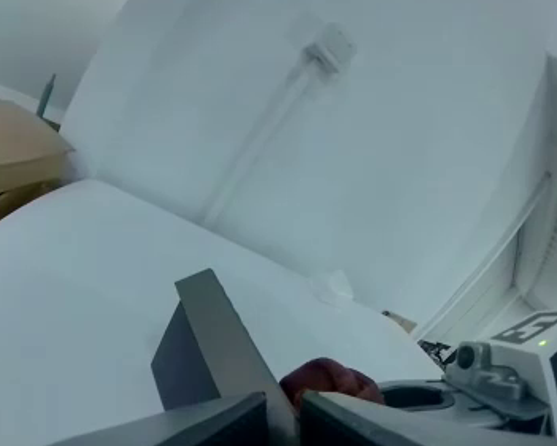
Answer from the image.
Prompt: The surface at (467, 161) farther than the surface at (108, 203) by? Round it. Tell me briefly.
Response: Estimated 0.50 meters.

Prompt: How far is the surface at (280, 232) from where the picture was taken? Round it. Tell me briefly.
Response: About 0.67 meters from the camera.

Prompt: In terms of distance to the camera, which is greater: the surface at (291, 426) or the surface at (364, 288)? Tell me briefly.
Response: It's the surface at (364, 288).

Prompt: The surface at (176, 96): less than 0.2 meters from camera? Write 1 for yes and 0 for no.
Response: 0

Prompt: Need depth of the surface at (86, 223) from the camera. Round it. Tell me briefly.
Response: The depth is 0.30 meters.

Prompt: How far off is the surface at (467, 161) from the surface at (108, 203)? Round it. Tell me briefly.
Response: Close to 1.23 meters.

